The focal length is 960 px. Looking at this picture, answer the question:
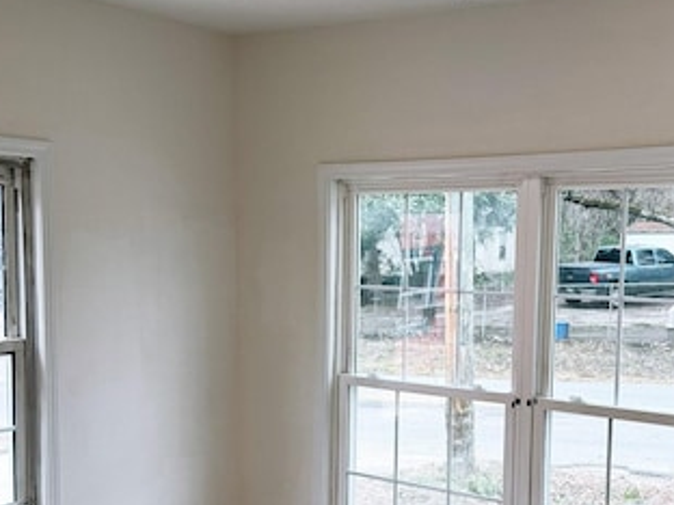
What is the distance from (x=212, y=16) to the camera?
387 centimetres

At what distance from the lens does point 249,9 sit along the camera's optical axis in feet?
12.2

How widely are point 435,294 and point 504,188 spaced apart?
20.2 inches

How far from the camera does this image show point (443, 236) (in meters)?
3.72

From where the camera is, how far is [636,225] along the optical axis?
325 centimetres

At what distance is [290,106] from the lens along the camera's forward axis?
4.10 metres

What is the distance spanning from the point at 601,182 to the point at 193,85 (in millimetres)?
1751

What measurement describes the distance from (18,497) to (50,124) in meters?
1.37

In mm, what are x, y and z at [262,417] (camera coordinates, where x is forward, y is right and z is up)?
(4220, -331, -737)

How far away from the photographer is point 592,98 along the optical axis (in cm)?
329

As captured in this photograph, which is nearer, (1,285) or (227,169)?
(1,285)

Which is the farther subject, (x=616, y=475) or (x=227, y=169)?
(x=227, y=169)

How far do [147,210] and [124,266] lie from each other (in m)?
0.25

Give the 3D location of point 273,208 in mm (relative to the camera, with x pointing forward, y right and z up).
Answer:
(4151, -270, 183)

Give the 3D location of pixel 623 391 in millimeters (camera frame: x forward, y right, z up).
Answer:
(3261, 999, -485)

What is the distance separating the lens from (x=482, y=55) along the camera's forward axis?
355 cm

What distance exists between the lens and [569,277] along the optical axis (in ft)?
11.1

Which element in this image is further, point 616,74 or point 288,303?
point 288,303

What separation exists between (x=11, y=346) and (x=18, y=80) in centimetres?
93

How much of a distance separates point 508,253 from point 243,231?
127cm

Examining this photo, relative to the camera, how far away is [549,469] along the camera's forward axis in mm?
3428
